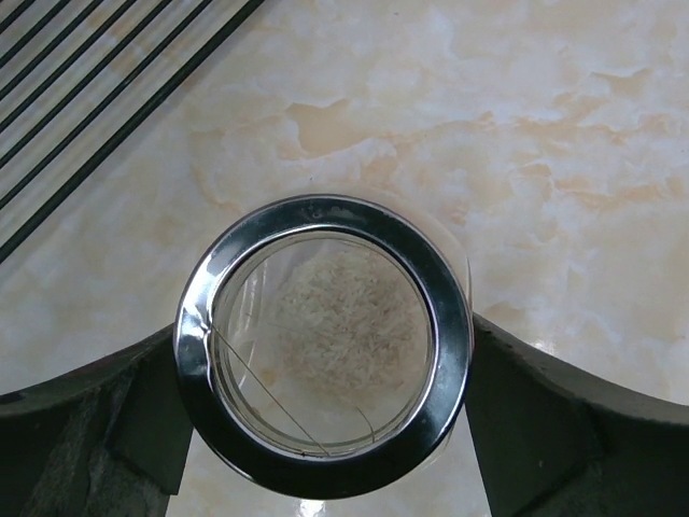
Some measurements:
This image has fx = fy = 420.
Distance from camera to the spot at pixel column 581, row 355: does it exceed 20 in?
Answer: no
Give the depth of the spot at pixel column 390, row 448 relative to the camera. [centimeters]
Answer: 9.3 cm
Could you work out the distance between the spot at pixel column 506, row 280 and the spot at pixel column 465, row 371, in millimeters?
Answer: 113 mm
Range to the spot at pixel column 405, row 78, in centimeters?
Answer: 21.0 cm
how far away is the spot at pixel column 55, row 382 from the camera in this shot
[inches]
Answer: 3.3 in
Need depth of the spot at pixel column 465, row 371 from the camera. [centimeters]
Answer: 9.6 cm
